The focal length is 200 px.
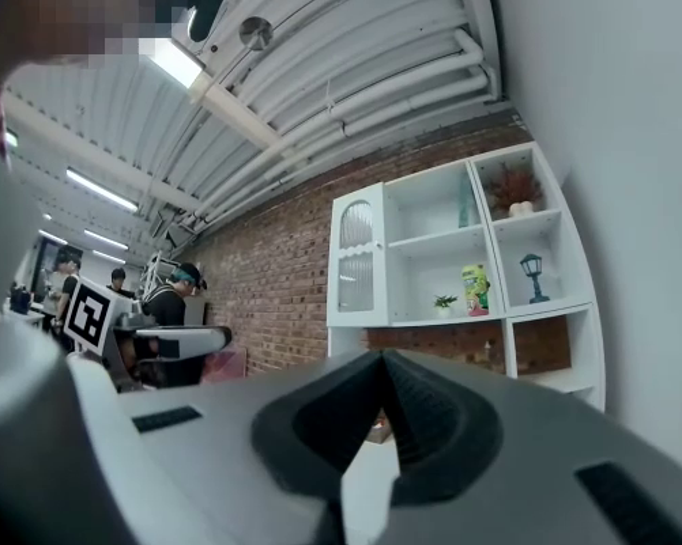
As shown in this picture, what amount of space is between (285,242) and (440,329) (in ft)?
4.683

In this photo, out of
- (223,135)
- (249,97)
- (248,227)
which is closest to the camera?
(249,97)

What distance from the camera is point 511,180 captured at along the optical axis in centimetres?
56.1

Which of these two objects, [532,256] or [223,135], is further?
[223,135]

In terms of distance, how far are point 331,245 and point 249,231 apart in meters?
1.668

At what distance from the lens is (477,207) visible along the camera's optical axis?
642 millimetres

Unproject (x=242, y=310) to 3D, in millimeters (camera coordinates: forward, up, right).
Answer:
(1999, -383, -966)

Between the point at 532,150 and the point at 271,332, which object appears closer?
the point at 532,150

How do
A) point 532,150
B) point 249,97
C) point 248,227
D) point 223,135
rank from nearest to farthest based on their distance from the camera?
point 532,150, point 249,97, point 223,135, point 248,227

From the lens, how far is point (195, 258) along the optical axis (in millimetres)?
3403

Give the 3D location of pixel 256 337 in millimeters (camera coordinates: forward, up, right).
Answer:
(1774, -573, -742)

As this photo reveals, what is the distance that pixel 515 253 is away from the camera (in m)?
0.682

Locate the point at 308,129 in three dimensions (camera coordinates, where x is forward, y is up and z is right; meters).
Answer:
(1.266, 0.998, -0.266)

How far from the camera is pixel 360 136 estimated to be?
1.328 meters

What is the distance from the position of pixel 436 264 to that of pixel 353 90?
4.782 ft

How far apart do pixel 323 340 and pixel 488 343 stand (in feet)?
3.140

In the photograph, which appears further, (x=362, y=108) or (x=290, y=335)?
(x=290, y=335)

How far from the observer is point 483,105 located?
0.936 metres

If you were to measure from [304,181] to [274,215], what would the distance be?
18.32 inches

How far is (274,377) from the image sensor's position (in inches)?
3.02

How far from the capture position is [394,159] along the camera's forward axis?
4.292 feet

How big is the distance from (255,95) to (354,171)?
1.102m

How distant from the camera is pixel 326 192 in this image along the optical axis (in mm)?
1656
